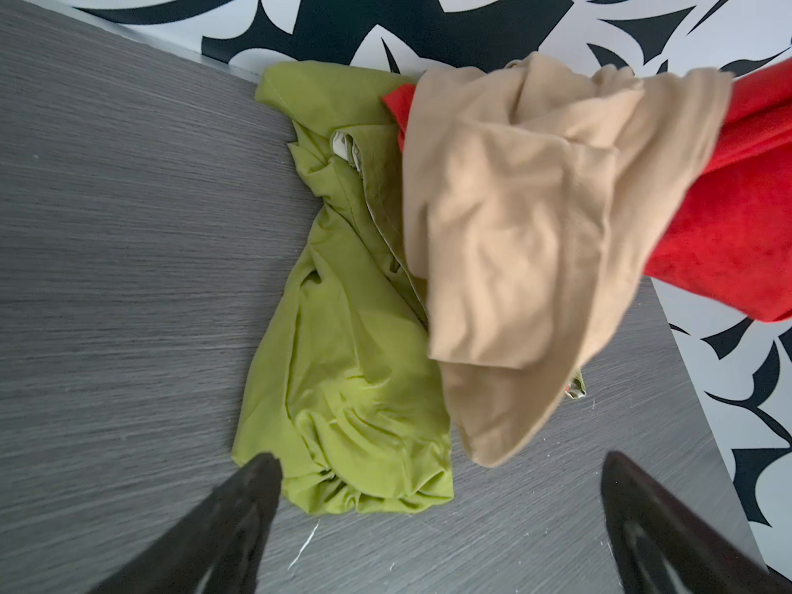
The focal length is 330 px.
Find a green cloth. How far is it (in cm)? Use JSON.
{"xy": [342, 403], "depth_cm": 19.3}
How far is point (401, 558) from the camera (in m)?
0.225
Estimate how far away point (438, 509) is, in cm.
25.1
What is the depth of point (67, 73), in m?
0.215
